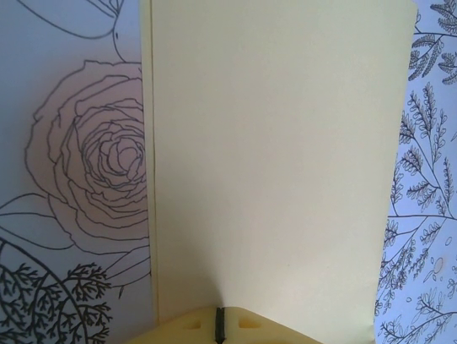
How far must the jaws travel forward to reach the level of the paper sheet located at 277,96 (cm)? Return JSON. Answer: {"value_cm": 2.3}
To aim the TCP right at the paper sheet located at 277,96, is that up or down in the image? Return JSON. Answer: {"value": "up"}
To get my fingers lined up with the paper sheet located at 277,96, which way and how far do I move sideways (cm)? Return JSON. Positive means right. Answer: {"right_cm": 1.6}
